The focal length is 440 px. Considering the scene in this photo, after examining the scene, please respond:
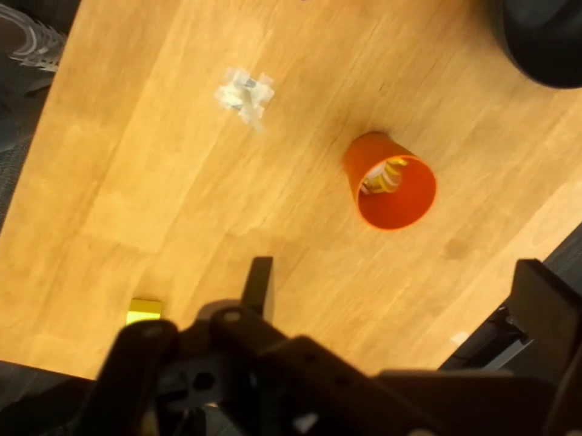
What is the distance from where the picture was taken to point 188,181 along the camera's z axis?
1.486ft

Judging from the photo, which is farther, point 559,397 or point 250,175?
point 250,175

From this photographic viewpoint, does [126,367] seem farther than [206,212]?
No

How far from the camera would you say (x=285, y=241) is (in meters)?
0.51

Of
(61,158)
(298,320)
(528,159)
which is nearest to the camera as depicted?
(61,158)

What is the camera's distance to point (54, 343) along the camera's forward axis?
53.9 centimetres

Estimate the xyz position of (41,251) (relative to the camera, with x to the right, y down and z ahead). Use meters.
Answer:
(-0.258, 0.035, 0.471)

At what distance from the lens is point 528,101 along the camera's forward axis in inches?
18.07

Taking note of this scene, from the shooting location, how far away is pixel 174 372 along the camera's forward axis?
105 mm

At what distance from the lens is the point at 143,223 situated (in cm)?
47.0

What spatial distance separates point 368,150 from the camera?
1.360 feet

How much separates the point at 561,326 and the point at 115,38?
38.1 centimetres

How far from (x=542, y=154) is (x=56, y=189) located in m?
0.52

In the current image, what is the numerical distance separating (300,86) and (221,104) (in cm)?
7.6

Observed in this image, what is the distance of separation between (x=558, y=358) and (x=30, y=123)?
2.611 ft

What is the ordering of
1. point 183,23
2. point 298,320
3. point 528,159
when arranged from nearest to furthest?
point 183,23, point 528,159, point 298,320

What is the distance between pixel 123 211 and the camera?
1.511 feet

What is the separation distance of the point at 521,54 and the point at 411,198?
16.2 centimetres

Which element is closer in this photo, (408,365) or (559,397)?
(559,397)

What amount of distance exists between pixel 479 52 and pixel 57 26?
3.030 feet

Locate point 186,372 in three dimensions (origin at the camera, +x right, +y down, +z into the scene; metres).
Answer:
(-0.026, 0.039, 0.112)

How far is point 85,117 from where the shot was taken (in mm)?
406

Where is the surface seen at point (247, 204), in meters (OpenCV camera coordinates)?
(-0.046, -0.015, 0.477)
